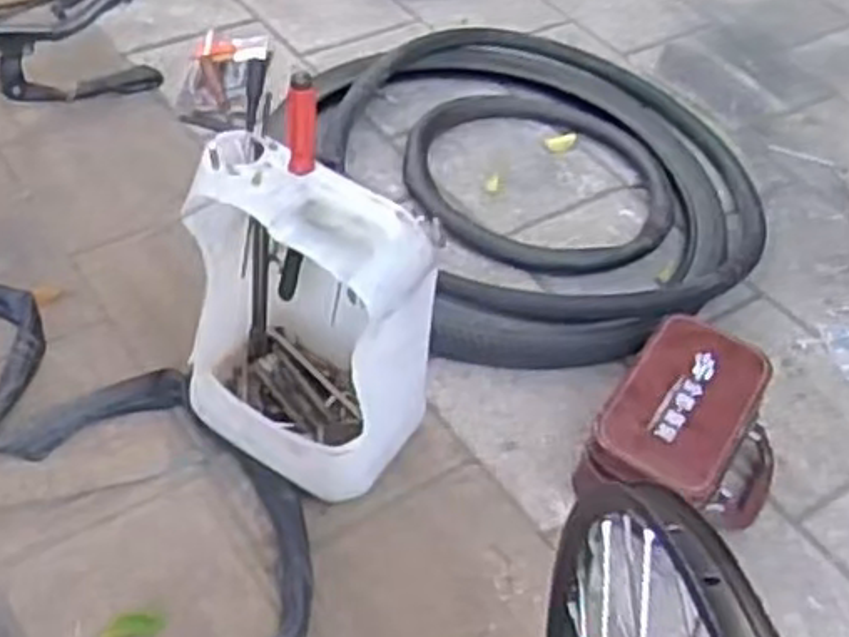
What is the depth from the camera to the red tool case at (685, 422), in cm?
111.8
